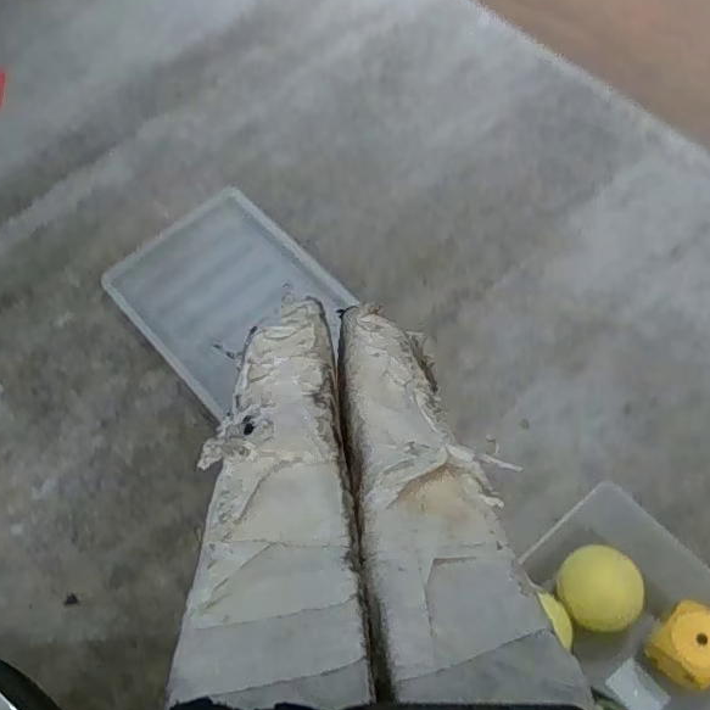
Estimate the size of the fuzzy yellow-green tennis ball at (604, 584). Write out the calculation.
True size ~ 6.2 cm
Edges: (572, 617), (629, 560)
Size in pixels = sqrt((629 - 572)**2 + (617 - 560)**2) = 81 px
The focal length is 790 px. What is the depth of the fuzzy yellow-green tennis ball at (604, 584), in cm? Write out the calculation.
Depth = focal length * true size / size in pixels = 790 * 6.2 / 81 = 60.5 cm
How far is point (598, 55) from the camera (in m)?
0.916
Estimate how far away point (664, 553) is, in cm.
60.0
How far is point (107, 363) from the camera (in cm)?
80.1
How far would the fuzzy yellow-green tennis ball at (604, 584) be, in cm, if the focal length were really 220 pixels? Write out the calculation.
Depth = focal length * true size / size in pixels = 220 * 6.2 / 81 = 16.8 cm
